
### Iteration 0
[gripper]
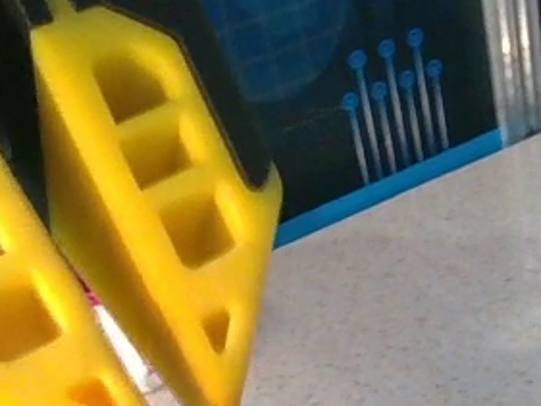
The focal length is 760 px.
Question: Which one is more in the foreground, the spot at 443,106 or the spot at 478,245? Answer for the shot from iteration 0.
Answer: the spot at 478,245

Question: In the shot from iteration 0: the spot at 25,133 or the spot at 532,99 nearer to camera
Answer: the spot at 25,133


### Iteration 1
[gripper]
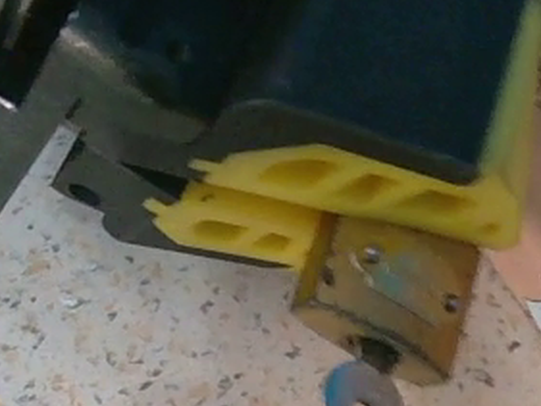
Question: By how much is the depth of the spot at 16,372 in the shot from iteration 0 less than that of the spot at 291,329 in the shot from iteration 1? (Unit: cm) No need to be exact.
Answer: 9 centimeters

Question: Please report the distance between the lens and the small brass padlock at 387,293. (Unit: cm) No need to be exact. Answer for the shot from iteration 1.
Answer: about 12 centimeters


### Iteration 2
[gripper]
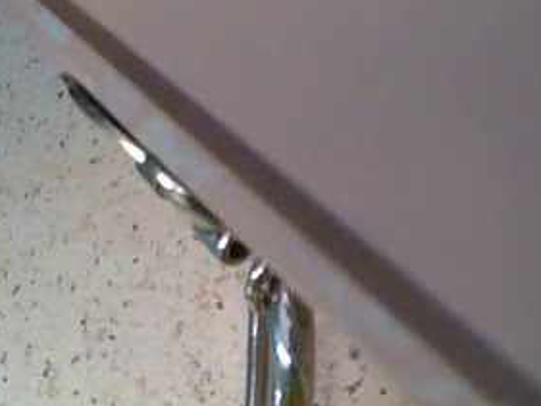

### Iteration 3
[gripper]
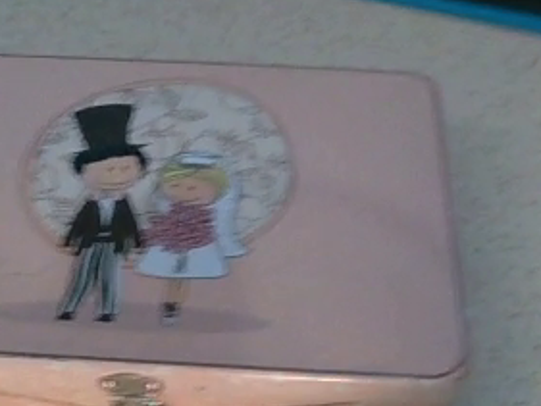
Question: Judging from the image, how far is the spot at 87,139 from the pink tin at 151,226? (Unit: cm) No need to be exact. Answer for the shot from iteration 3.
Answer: about 6 centimeters

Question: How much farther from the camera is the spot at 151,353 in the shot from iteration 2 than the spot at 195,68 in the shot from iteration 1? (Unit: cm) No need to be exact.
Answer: 7 centimeters

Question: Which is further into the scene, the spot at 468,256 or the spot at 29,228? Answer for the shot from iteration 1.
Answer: the spot at 29,228

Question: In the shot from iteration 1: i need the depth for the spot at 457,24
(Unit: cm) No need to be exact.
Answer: about 11 centimeters

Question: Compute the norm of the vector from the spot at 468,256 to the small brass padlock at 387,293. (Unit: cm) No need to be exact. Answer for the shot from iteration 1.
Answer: about 2 centimeters

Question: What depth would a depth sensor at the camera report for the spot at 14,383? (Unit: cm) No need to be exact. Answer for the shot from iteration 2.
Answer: about 18 centimeters

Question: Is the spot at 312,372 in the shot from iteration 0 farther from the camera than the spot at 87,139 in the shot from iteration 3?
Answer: yep

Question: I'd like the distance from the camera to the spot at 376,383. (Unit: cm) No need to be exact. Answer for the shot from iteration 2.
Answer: about 12 centimeters

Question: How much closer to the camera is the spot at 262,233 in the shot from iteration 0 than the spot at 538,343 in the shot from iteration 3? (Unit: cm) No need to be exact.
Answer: 26 centimeters

